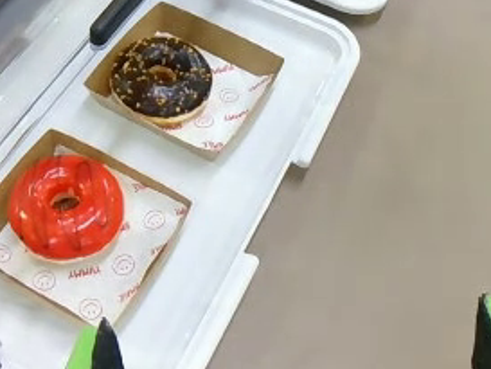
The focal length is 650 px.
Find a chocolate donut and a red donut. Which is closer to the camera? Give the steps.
Chocolate donut: pixel (162, 76), depth ≈ 59.2 cm
Red donut: pixel (65, 204), depth ≈ 50.5 cm
Depths: 50.5 < 59.2
Answer: red donut
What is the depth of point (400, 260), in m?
0.55
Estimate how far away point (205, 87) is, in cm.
59.5
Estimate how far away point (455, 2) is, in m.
0.74
